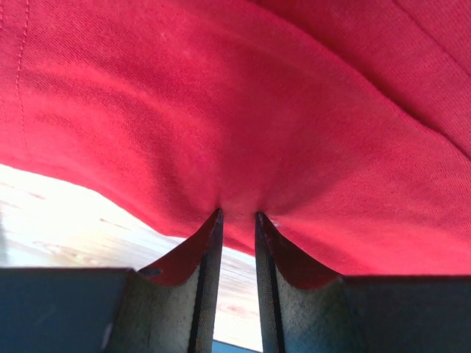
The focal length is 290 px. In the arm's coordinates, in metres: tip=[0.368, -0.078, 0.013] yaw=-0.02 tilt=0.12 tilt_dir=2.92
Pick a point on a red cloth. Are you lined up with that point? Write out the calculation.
Red cloth: pixel (318, 114)
Where the gripper would land: (238, 216)
Error right in the picture ≈ 0.027 m
Error up in the picture ≈ 0.070 m
Picture right, in the arm's axes = (cos(yaw), sin(yaw)) = (cos(-0.02), sin(-0.02)) = (1.000, -0.020)
Picture up, in the arm's axes = (-sin(yaw), cos(yaw)) = (0.020, 1.000)
Move = error right · picture right + error up · picture up = 0.027 · (1.000, -0.020) + 0.070 · (0.020, 1.000) = (0.028, 0.069) m
Target = tip + move = (0.368, -0.078) + (0.028, 0.069) = (0.396, -0.009) m
Distance to move = √(0.028² + 0.069²) = 0.074 m
Lined up (within 0.02 m)? 0.074 ≥ 0.02, so no
